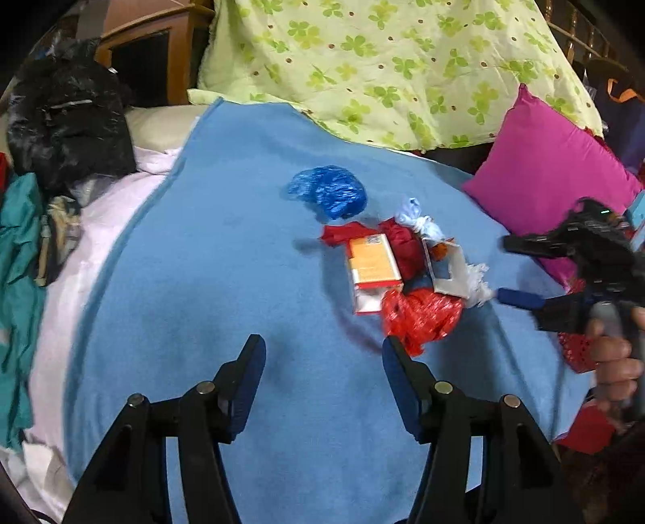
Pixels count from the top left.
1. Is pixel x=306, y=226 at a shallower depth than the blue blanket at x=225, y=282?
no
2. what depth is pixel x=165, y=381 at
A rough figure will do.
about 18 cm
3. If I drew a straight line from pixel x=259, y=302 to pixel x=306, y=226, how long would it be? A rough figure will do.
about 14 cm
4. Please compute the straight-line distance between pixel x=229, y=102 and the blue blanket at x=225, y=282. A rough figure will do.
about 51 cm
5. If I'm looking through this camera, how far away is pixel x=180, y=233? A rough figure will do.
about 29 cm
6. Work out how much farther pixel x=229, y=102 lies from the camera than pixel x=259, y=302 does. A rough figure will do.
about 23 cm
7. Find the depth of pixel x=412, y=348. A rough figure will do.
about 22 cm
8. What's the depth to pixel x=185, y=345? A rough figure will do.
about 20 cm
